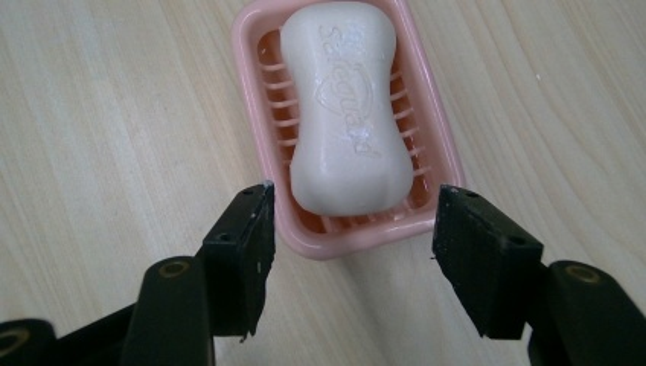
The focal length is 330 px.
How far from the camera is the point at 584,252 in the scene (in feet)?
0.58

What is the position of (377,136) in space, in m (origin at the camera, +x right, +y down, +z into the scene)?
(0.021, -0.018, 0.128)

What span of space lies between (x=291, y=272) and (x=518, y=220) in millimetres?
124

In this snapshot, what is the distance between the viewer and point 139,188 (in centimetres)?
17.0

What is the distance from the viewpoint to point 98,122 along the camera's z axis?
6.83 inches

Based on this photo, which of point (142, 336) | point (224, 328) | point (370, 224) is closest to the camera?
point (142, 336)

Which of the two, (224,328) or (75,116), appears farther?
(75,116)

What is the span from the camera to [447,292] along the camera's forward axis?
17.1 centimetres

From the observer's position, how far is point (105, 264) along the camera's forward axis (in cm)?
16.4

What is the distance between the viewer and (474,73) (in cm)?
18.5

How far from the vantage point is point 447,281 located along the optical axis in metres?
0.17

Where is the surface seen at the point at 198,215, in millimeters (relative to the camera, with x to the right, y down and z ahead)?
(-63, 17, 169)

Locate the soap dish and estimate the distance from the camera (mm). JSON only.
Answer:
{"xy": [259, 99], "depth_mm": 144}

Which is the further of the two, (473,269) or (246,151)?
(246,151)

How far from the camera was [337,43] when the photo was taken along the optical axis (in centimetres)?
13.4

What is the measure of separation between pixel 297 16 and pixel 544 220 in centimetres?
16.4

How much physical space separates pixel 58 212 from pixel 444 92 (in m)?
0.21

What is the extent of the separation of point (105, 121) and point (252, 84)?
0.292ft
